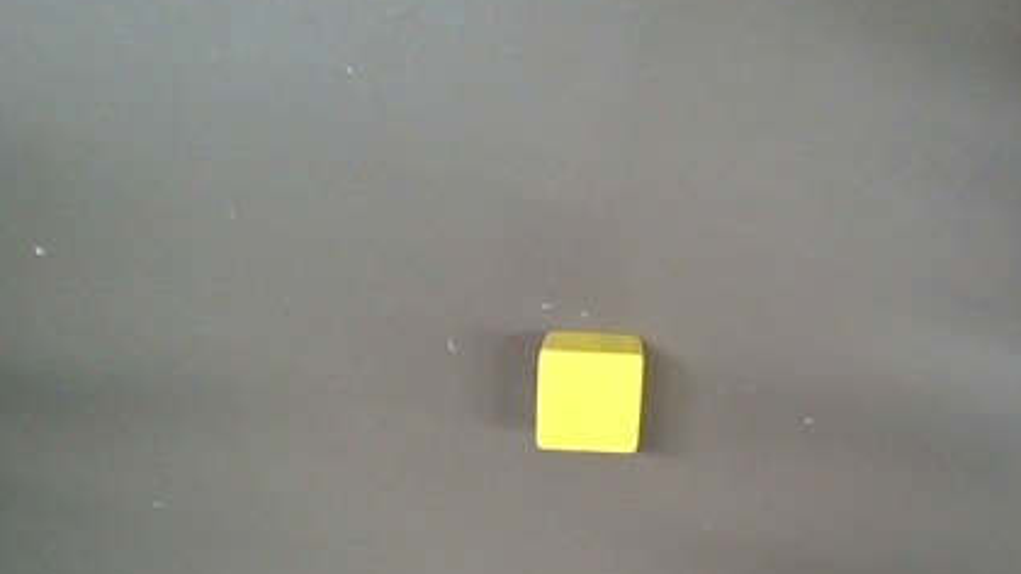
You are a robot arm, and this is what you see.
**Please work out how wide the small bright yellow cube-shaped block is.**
2.0 inches.

